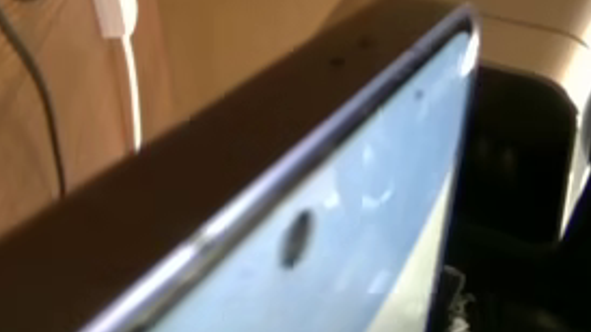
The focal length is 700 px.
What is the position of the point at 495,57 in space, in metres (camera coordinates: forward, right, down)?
(0.101, 0.028, -0.016)

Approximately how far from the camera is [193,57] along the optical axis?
989mm

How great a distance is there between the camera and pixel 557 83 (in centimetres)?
9.8

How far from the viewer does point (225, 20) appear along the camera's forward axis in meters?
0.962

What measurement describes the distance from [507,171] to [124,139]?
0.565 meters

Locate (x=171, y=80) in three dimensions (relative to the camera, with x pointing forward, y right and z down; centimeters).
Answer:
(98.1, -17.8, -12.2)

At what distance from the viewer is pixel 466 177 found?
120mm

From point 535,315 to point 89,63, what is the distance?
0.464m

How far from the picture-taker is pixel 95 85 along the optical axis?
556 millimetres

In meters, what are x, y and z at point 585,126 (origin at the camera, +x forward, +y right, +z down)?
(0.104, 0.041, -0.006)

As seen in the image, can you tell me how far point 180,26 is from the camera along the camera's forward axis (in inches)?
37.92

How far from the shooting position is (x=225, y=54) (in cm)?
99.0

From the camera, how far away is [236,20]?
963 mm

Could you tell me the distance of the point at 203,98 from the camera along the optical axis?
1027 mm
